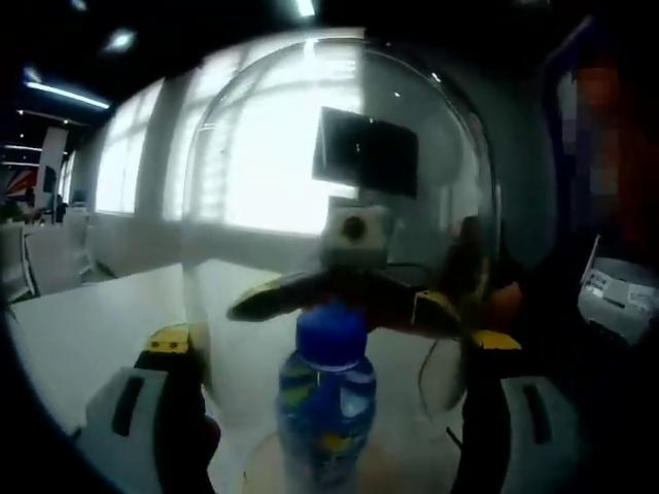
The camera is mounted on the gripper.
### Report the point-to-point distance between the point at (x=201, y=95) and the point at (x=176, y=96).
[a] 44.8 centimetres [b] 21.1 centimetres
[a]

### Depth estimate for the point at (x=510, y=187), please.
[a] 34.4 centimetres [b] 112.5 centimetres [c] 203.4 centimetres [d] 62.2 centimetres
[b]

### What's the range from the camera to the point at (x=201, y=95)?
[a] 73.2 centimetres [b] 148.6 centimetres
[b]

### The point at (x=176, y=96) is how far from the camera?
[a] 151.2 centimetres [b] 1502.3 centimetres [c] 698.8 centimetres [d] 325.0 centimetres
[a]

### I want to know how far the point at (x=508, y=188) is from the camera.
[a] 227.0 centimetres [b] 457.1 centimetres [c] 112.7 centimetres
[c]

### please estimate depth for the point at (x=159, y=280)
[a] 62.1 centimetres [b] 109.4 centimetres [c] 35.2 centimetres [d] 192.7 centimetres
[a]

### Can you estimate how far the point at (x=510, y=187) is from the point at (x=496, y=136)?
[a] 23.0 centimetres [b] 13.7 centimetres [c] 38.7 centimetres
[c]

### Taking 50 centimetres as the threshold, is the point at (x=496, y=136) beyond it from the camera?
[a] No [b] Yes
[b]

